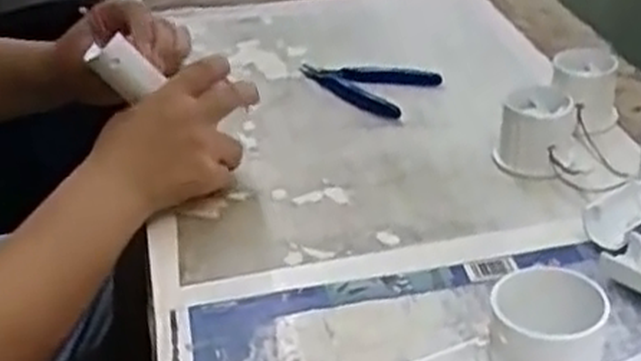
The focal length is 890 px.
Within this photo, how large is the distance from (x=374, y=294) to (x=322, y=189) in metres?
0.12

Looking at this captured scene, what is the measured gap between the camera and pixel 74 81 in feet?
2.27

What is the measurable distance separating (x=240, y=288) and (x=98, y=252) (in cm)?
8.6

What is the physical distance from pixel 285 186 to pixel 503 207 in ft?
0.51

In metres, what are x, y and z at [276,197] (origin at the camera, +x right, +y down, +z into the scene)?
(-0.030, 0.012, 0.635)

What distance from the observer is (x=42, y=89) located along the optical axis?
0.71 m

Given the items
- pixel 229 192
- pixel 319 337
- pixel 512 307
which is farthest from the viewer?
pixel 229 192

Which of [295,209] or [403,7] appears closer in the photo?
[295,209]

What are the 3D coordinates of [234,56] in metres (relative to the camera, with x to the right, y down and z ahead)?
(-0.075, -0.109, 0.806)

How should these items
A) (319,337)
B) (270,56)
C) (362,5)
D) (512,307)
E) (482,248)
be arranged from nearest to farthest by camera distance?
(512,307)
(319,337)
(482,248)
(270,56)
(362,5)

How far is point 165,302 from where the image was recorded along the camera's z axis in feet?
1.75

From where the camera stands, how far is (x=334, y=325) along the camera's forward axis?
1.699 feet

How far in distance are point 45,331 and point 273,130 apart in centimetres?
27.9

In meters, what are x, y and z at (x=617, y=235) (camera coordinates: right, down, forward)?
(0.192, 0.035, 0.566)

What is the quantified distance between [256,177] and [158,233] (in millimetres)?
87

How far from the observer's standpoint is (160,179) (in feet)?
1.90

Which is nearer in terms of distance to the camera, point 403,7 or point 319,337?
point 319,337

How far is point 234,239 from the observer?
0.59m

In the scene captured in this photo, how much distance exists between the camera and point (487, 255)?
1.869ft

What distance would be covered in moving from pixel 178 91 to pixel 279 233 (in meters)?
0.12

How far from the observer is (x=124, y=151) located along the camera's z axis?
579mm

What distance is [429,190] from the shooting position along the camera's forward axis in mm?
626

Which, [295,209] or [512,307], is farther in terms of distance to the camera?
[295,209]
